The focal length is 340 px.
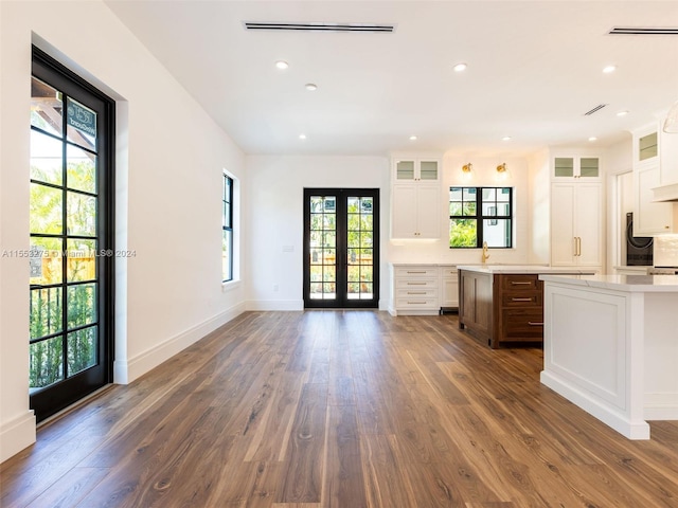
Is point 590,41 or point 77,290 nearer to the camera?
point 77,290

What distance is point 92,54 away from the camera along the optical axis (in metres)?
2.26

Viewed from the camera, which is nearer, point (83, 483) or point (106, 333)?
point (83, 483)

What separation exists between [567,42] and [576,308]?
2.12m

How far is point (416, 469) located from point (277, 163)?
546 centimetres

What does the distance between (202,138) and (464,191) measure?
14.6 ft

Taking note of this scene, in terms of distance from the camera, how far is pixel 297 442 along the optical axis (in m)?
1.79

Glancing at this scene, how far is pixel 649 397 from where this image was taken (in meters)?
2.05

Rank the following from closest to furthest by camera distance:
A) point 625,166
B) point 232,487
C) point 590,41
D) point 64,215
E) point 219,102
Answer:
point 232,487
point 64,215
point 590,41
point 219,102
point 625,166

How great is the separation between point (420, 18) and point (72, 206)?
2712mm

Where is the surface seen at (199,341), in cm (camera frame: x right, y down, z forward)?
(-158, 99, 389)

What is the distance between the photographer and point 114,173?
2.60 m

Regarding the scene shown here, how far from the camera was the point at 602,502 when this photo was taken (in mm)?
1359

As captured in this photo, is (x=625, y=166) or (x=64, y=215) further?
(x=625, y=166)

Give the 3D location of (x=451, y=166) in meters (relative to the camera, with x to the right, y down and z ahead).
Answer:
(2.01, -1.56, 6.12)

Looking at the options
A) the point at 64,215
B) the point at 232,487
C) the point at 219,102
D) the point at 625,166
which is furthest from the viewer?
the point at 625,166

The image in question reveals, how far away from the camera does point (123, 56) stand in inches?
101

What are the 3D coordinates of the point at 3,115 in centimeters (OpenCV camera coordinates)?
(-159, -65, 163)

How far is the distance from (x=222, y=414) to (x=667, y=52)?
14.6 feet

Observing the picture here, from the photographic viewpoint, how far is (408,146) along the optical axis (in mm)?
5566

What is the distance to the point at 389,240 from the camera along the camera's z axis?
616cm

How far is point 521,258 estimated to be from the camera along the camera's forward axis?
6.16 m

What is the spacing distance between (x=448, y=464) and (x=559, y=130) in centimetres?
489
